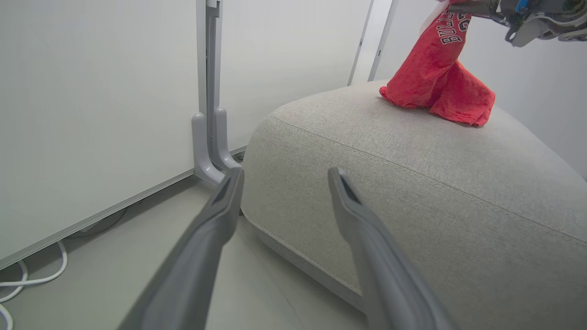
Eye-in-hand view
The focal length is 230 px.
Report the depth value at the grey seat near column 412, row 161. Report lengths in millimetres. Just the number.
296
Given 290mm, is the spot at pixel column 242, row 307 nearer the camera than that? (yes/no)
No
What depth does the camera see the spot at pixel column 209, row 163 at (millimetres)? Just the number.
676
